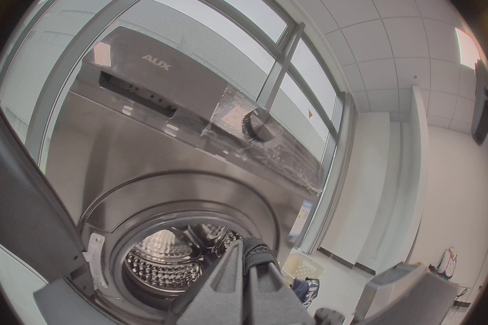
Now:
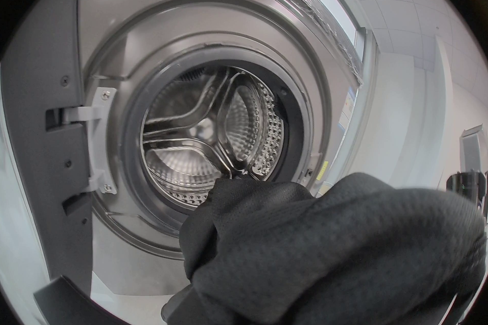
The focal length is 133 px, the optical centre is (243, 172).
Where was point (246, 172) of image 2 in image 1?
[215, 250]
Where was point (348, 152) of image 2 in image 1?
[326, 213]
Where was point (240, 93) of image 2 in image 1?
hidden
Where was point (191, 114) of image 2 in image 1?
hidden
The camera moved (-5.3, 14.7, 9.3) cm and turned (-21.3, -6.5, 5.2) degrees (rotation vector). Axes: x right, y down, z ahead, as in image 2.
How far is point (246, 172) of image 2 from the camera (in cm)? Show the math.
Same point in image 1: (215, 250)
Lens distortion: too large to triangulate
Estimated depth ~ 58.3 cm
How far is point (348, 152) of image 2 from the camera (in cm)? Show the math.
Same point in image 1: (326, 213)
Lens distortion: too large to triangulate
Estimated depth ~ 156.6 cm
